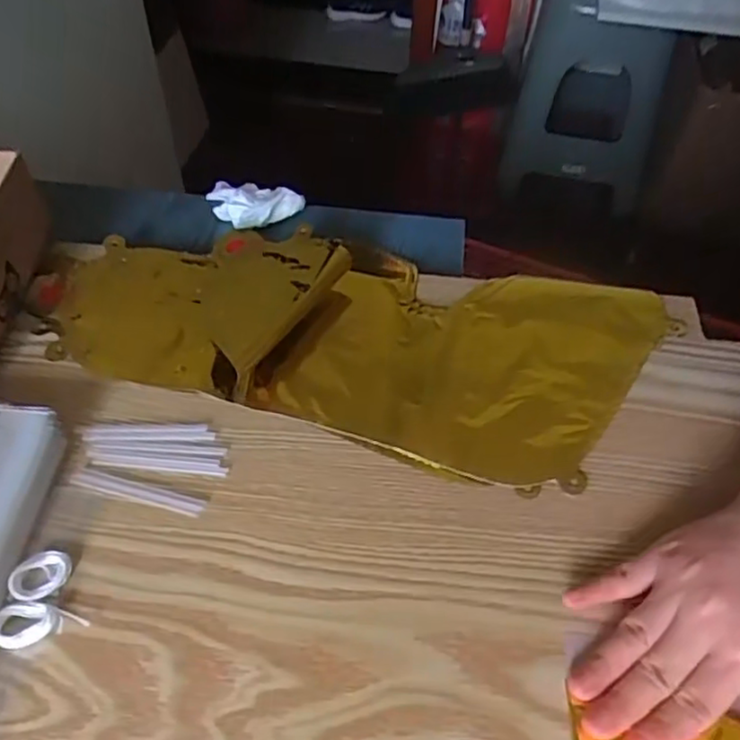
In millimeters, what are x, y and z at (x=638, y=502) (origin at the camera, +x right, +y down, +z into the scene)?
(155, 77, 392)

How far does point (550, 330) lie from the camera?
48.6 cm

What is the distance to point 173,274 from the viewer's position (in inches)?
19.82

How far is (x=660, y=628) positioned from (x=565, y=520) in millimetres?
77

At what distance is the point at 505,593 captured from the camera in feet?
1.175

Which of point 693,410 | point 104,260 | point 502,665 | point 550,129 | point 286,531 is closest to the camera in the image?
point 502,665

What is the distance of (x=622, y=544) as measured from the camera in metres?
0.379

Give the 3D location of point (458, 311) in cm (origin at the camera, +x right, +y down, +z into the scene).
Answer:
(6.5, -4.3, 49.6)

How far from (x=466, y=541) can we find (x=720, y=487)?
0.154m

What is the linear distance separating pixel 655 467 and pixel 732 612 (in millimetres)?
111

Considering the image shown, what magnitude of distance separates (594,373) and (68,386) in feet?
1.150

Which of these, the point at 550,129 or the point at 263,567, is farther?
the point at 550,129

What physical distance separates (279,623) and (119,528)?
0.107 m

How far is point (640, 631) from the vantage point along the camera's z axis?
1.075 ft

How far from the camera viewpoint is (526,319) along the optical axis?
0.493 metres

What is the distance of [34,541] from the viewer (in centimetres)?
36.8

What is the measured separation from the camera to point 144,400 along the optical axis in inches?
17.20

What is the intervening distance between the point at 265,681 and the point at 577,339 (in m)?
0.303

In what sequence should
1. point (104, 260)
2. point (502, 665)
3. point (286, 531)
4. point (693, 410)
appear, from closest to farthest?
point (502, 665) < point (286, 531) < point (693, 410) < point (104, 260)

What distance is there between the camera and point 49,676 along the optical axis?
326mm

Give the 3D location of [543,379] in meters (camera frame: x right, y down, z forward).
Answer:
(0.117, 0.006, 0.455)

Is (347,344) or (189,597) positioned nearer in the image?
(189,597)

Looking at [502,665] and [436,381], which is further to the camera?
[436,381]
